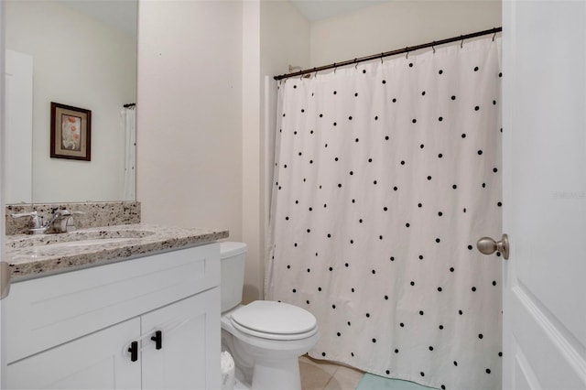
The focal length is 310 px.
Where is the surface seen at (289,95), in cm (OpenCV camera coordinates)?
(-2, -66, 205)

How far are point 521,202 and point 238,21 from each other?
1973 mm

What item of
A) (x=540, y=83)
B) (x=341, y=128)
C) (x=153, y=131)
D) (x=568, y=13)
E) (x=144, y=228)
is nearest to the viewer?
(x=568, y=13)

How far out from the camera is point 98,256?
2.48 ft

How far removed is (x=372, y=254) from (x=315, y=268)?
372 millimetres

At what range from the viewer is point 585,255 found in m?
0.43

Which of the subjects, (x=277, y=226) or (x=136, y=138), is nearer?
(x=136, y=138)

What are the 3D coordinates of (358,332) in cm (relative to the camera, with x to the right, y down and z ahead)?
(39, 81, 183)

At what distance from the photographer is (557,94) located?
52 cm

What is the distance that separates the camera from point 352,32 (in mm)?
2432

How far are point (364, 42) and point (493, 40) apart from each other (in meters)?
1.07

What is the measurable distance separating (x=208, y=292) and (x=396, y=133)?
1.29 metres

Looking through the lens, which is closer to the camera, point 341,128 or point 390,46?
point 341,128

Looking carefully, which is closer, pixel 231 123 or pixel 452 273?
pixel 452 273

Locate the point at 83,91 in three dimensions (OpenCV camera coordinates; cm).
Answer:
(-88, -44, 130)

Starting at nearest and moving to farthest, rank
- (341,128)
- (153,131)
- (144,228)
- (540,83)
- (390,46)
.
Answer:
1. (540,83)
2. (144,228)
3. (153,131)
4. (341,128)
5. (390,46)

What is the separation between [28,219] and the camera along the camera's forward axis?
112 centimetres

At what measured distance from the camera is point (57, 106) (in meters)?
1.22

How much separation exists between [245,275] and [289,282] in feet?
1.03

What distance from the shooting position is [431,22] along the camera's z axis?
216cm

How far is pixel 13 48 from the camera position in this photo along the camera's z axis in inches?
43.1

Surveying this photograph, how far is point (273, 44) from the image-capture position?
2.14 meters

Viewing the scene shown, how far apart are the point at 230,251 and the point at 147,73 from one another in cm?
96
